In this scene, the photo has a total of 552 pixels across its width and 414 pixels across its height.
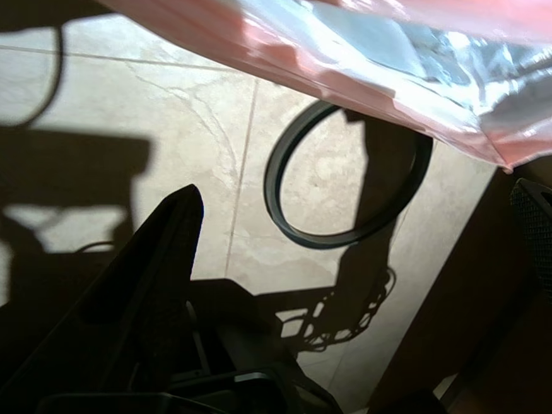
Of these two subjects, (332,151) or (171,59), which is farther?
(332,151)

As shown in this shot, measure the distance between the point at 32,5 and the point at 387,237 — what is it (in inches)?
21.96

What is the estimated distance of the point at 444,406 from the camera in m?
1.305

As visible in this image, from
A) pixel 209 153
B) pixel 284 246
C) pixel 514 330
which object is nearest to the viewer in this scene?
pixel 209 153

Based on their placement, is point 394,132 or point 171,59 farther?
point 394,132

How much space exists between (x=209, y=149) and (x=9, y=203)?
0.202 meters

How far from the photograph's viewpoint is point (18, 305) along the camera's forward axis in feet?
1.683

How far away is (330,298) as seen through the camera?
2.434 ft

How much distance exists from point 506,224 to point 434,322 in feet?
0.980

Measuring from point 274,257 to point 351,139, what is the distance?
0.686ft

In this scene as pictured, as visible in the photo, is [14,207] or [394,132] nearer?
[14,207]

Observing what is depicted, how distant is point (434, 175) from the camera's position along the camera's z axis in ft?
2.149

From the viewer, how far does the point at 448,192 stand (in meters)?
0.692

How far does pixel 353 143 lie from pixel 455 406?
3.766 ft

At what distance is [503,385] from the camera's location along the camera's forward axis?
1112mm

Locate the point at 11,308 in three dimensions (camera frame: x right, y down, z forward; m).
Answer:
(-0.306, 0.119, 0.512)

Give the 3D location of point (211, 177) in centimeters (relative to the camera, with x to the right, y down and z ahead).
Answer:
(-7.6, -3.6, 50.3)

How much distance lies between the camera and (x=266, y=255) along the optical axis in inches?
24.24

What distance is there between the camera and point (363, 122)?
537mm

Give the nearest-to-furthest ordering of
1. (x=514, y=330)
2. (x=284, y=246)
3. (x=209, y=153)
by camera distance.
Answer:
(x=209, y=153) → (x=284, y=246) → (x=514, y=330)

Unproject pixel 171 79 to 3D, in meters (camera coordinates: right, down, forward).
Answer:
(-0.102, -0.126, 0.421)

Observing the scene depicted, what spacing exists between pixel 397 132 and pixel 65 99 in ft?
1.315

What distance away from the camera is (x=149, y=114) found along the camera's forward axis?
43.4 cm
